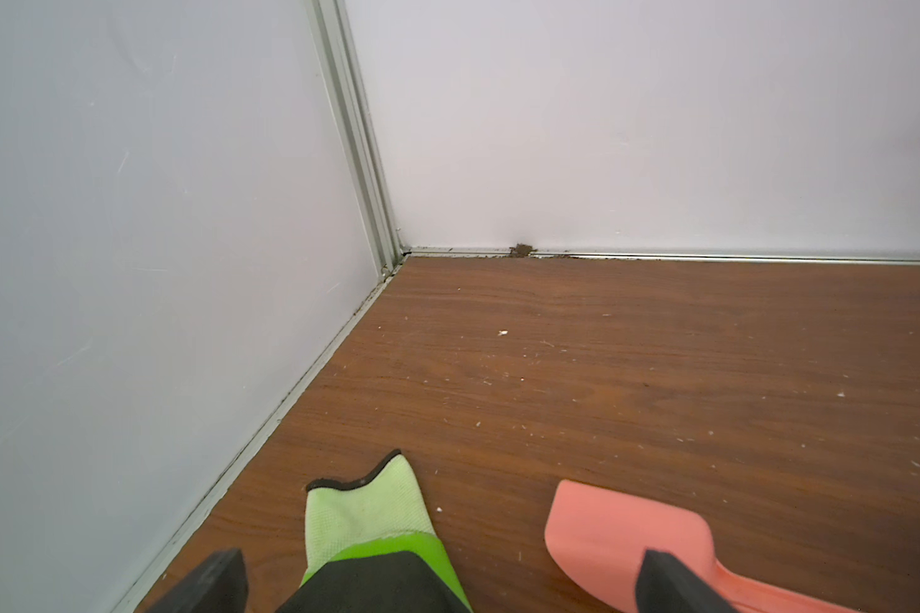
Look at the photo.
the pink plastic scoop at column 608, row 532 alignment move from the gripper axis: 8.9 centimetres to the right, then 9.6 centimetres down
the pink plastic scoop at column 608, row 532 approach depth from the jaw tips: 8.1 centimetres
